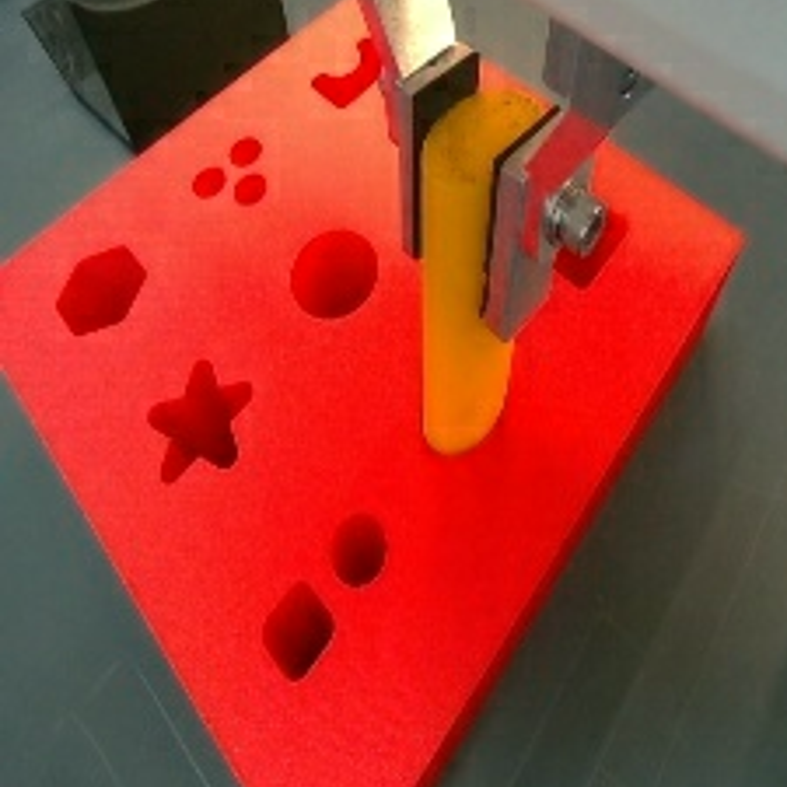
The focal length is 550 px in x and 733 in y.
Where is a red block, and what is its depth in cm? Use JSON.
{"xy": [337, 599], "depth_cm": 16.5}
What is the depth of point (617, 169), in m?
0.24
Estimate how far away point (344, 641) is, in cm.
16.0
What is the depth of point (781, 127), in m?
0.06
